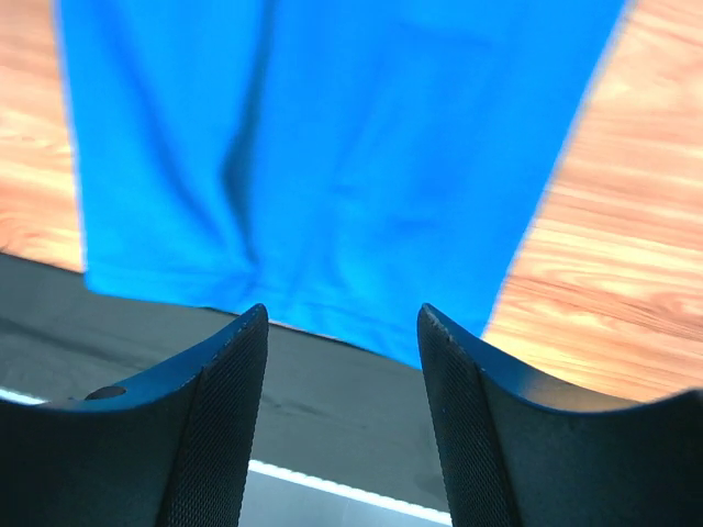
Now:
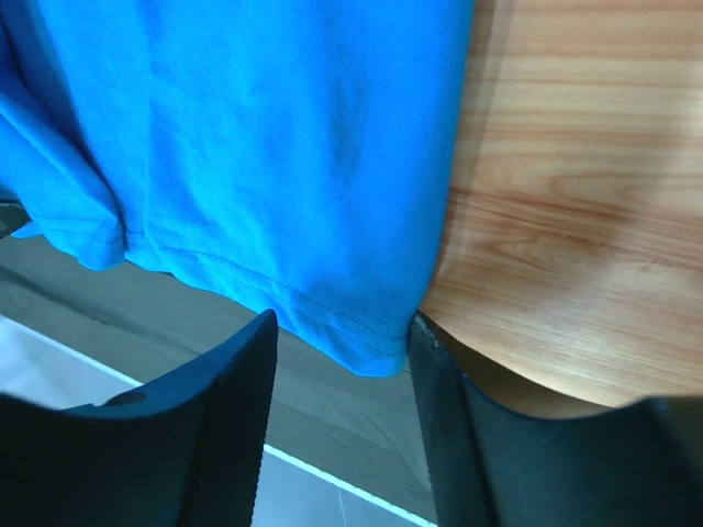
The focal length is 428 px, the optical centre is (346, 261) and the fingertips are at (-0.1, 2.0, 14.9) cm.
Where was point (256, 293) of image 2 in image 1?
[363, 332]
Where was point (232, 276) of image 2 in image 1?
[344, 321]
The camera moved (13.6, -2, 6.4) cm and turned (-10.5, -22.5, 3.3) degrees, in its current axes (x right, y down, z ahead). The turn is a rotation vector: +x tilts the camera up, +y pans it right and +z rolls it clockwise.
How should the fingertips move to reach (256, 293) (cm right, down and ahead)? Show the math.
In image 1: (363, 332)
Lens distortion: small
Corrected for the turn = (363, 332) rotated by (10.5, 22.5, -3.3) degrees = (545, 249)
Parallax in x = 545 − 256 = 289 px
Pixels from centre = 545 − 346 = 199 px
Depth = (focal length × move right − pixels from centre × move ahead) / parallax = (428 × 13.6 − 199 × 6.4) / 289 = (5820.8 − 1273.6) / 289 = 4547.2 / 289 = 15.7 cm
Right of the camera = (x − centre x) × depth / focal length = (256 − 346) × 15.7 / 428 = -3.3 cm
Down from the camera = (y − centre y) × depth / focal length = (293 − 261) × 15.7 / 428 = 1.2 cm
Offset = (right, down, depth) − fingertips = (-3.3, 1.2, 15.7) − (-0.1, 2.0, 14.9) = (-3.2, -0.8, 0.8) cm
If I closed now, would that point be between the fingertips? maybe
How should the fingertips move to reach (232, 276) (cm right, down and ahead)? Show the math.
In image 1: (344, 321)
Lens distortion: small
Corrected for the turn = (344, 321) rotated by (10.5, 22.5, -3.3) degrees = (522, 238)
Parallax in x = 522 − 232 = 290 px
Pixels from centre = 522 − 346 = 176 px
Depth = (focal length × move right − pixels from centre × move ahead) / parallax = (428 × 13.6 − 176 × 6.4) / 290 = (5820.8 − 1126.4) / 290 = 4694.4 / 290 = 16.2 cm
Right of the camera = (x − centre x) × depth / focal length = (232 − 346) × 16.2 / 428 = -4.3 cm
Down from the camera = (y − centre y) × depth / focal length = (276 − 261) × 16.2 / 428 = 0.6 cm
Offset = (right, down, depth) − fingertips = (-4.3, 0.6, 16.2) − (-0.1, 2.0, 14.9) = (-4.2, -1.4, 1.3) cm
If I closed now, would that point be between the fingertips? no
